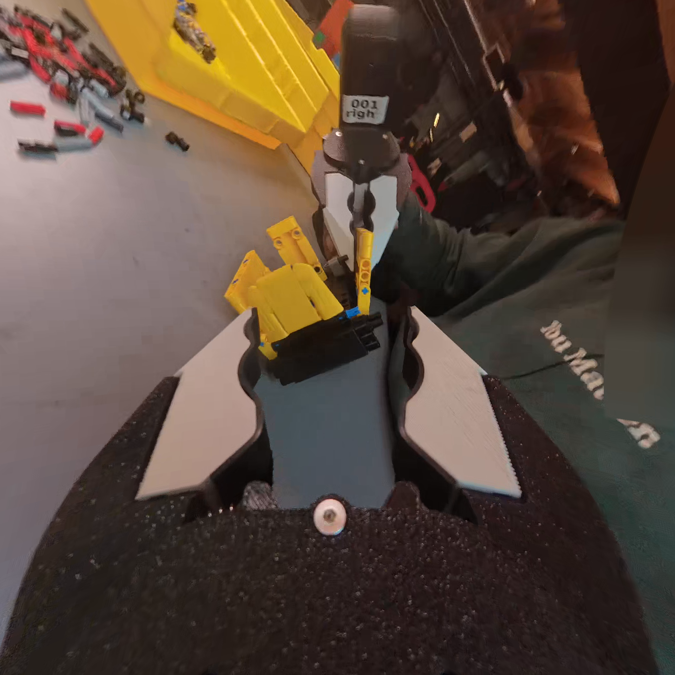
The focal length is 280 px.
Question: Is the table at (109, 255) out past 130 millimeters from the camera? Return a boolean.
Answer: true

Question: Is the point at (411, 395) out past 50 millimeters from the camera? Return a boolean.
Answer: true

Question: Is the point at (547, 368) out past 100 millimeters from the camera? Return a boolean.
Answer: true

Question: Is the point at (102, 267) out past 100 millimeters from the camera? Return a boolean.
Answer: true

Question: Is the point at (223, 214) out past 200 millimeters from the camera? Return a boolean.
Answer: true

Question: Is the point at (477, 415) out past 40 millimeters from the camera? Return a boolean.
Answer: true

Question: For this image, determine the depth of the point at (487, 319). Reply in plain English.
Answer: Seen from the camera, the point at (487, 319) lies at a depth of 332 millimeters.

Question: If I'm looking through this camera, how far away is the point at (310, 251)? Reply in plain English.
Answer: Seen from the camera, the point at (310, 251) lies at a depth of 219 millimeters.

